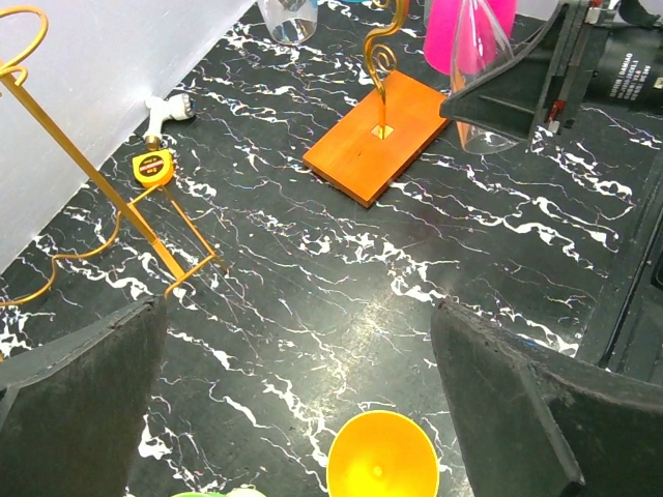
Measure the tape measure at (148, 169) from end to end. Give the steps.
True size: about 6.1 cm
Opposite edges: (133, 173), (173, 165)
Size in pixels = sqrt((173 - 133)^2 + (173 - 165)^2) = 41 px
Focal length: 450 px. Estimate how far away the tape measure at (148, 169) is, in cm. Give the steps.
Depth = focal length * true size / size in pixels = 450 * 6.1 / 41 = 67.0 cm
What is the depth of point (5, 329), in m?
0.599
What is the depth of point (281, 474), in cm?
48.0
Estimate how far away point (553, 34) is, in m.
0.300
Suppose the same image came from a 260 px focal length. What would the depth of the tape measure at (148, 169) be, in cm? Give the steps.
Depth = focal length * true size / size in pixels = 260 * 6.1 / 41 = 38.7 cm
